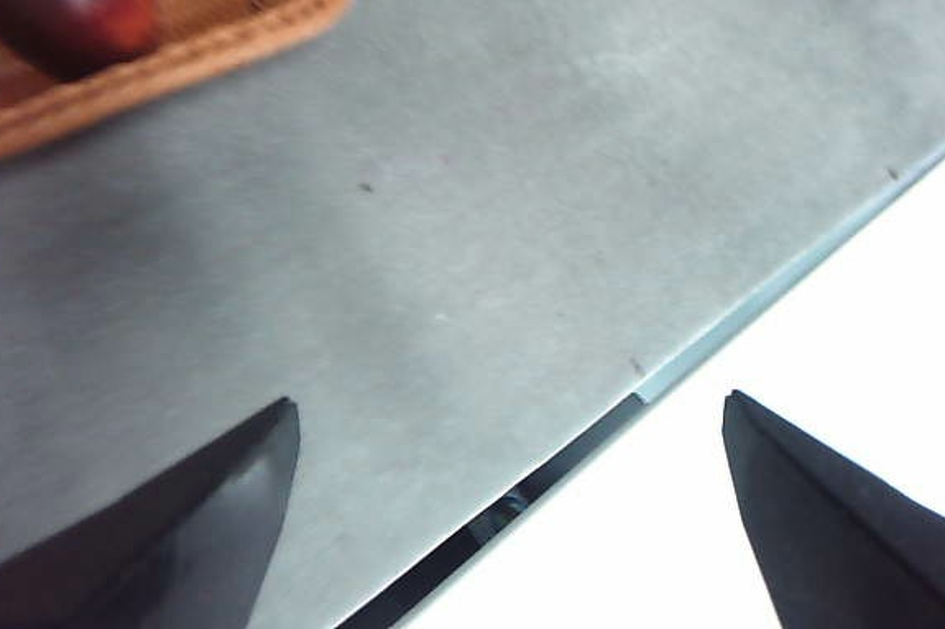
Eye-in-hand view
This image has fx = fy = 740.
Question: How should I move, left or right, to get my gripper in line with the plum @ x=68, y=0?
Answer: Left

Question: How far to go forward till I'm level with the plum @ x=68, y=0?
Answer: 7.4 in

